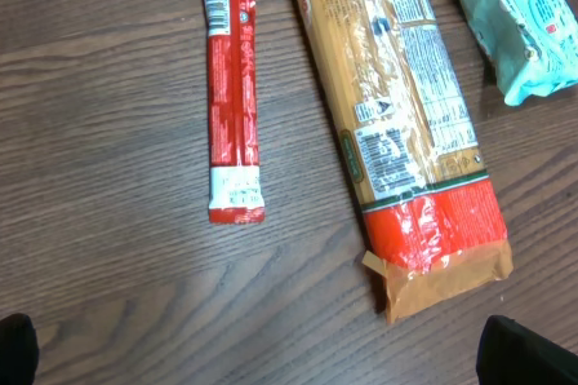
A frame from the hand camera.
> Relative to my gripper, is the green packet seen at (518, 12) on the left or the right? Tell me briefly.
I'm going with right.
> Find the left/right offset of the red packet seen at (238, 203) relative to the tips of the gripper. Tell me briefly.
0.8 centimeters left, more or less.
> Looking down the gripper's axis, how far ahead of the tips is the green packet seen at (518, 12)? Tell me briefly.
Roughly 22.0 centimeters.
